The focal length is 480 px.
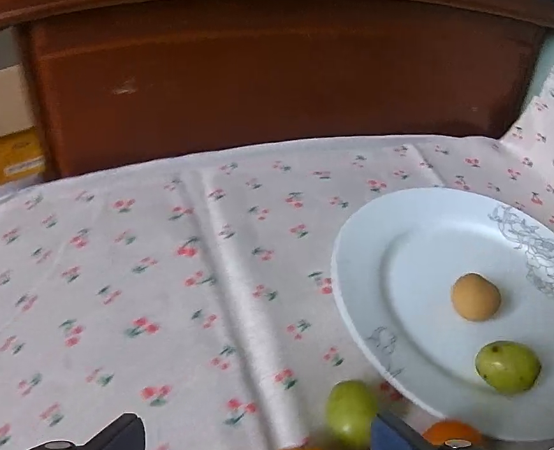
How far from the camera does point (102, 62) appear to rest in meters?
0.309

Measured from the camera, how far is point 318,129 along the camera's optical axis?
1.330 ft

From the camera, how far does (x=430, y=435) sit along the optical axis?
0.193 metres

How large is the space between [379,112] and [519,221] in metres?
0.153

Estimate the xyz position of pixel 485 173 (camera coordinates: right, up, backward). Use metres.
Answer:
(0.190, 0.053, -0.408)

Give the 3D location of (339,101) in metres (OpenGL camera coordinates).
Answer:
(0.052, 0.105, -0.390)

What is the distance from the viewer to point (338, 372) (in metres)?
0.243

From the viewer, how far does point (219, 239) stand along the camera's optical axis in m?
0.314

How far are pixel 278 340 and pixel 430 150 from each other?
0.824 ft

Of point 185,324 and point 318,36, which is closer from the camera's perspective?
point 185,324

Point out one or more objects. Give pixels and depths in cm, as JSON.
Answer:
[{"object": "green fruit", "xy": [508, 367], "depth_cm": 22.4}, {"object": "dark wooden cabinet", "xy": [271, 70], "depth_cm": 35.4}, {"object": "white plate", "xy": [423, 274], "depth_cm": 29.6}, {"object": "small brown fruit", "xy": [475, 296], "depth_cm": 26.5}]

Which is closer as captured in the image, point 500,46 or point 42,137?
point 42,137

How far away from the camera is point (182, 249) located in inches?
11.99

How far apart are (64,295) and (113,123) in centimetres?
14.1

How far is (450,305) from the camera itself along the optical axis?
0.911 feet

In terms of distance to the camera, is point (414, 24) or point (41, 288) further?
point (414, 24)

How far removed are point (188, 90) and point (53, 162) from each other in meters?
0.123

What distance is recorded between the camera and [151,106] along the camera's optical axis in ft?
1.132
